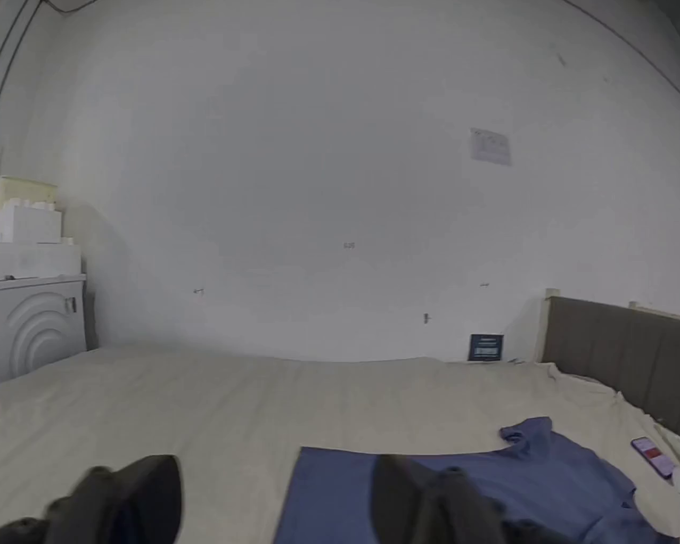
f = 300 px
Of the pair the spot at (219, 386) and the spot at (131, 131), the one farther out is the spot at (131, 131).
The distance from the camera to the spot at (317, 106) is 123.6 cm.
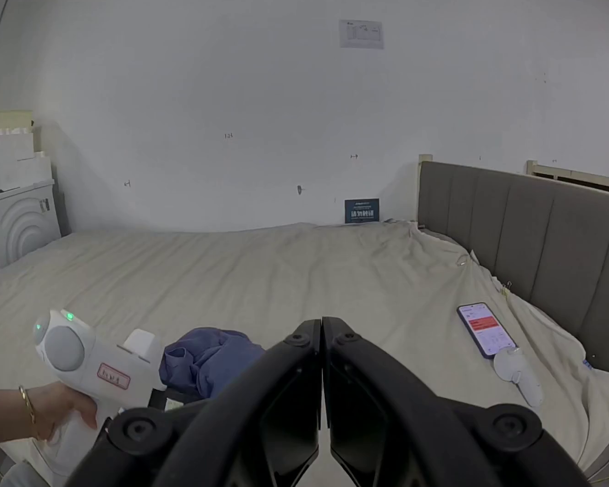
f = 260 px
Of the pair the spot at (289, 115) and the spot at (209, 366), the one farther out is the spot at (289, 115).
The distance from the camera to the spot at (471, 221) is 70.6 cm.
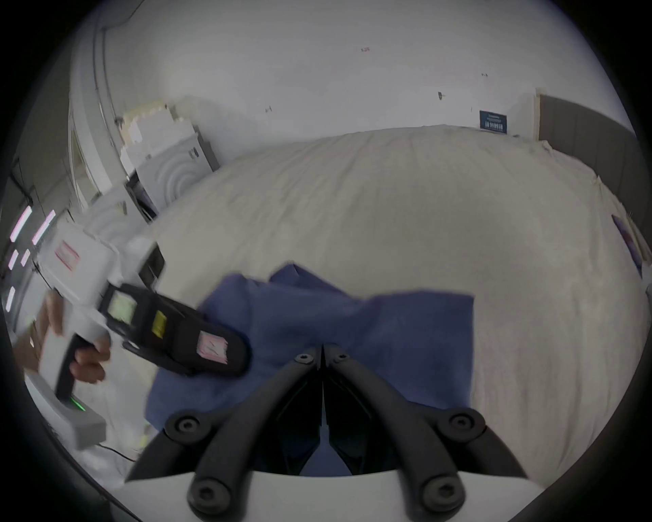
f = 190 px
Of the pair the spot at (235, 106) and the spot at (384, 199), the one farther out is the spot at (235, 106).
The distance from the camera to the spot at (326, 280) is 20.3 cm.
